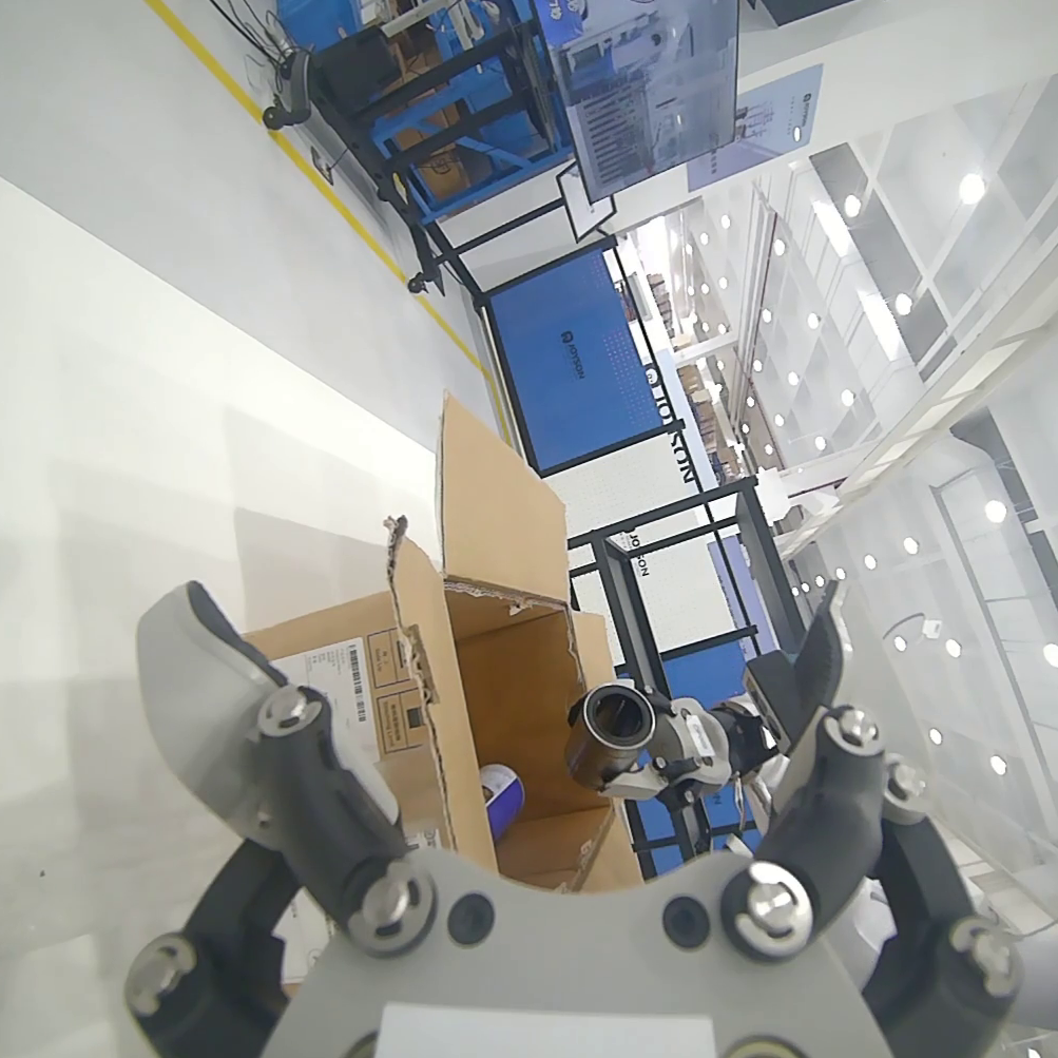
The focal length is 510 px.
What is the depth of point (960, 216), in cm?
360.0
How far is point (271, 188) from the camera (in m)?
1.646
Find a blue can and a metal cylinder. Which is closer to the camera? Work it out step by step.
Blue can: at (501, 785), depth ≈ 48.2 cm
Metal cylinder: at (614, 723), depth ≈ 35.6 cm
Compare the depths: 35.6 < 48.2
Closer to the camera: metal cylinder
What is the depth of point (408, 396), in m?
2.248
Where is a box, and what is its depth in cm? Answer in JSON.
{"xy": [492, 699], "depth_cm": 53.4}
